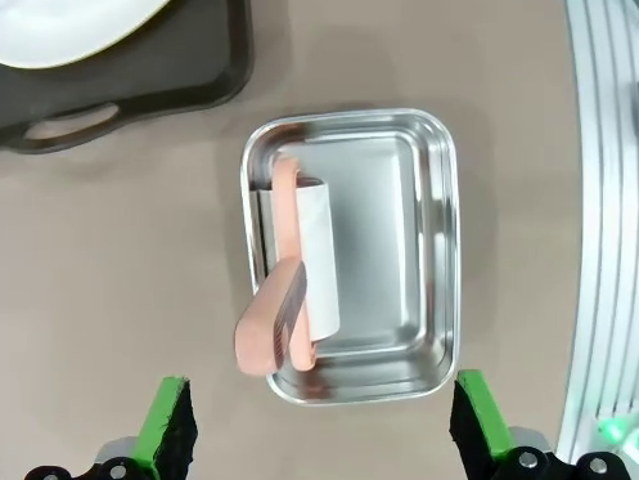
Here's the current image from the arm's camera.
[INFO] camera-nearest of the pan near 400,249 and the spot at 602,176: the pan near 400,249
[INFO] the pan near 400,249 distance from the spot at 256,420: 18.1 cm
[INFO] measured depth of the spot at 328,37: 30.7 cm
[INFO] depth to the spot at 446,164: 27.1 cm
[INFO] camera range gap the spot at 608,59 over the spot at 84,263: 11.0 cm
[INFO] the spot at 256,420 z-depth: 36.1 cm
